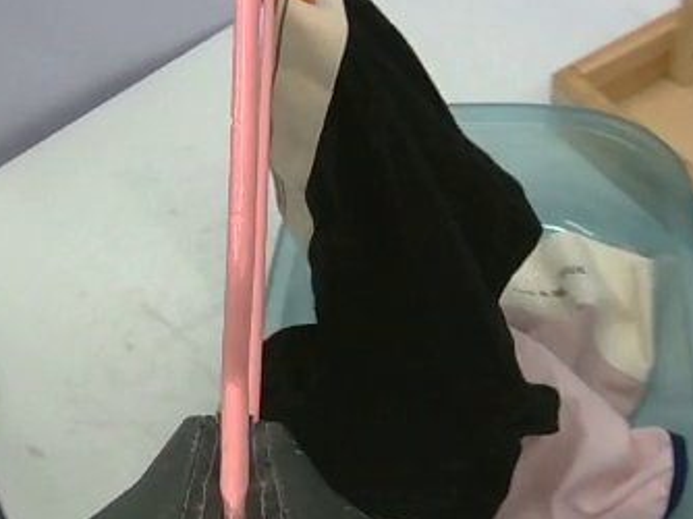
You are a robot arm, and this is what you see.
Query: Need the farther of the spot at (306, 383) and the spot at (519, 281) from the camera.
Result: The spot at (519, 281) is more distant.
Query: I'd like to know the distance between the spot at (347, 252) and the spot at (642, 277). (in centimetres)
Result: About 23.0 centimeters.
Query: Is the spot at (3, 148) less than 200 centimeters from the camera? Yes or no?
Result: yes
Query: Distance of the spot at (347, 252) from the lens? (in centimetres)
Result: Estimated at 37.7 centimeters.
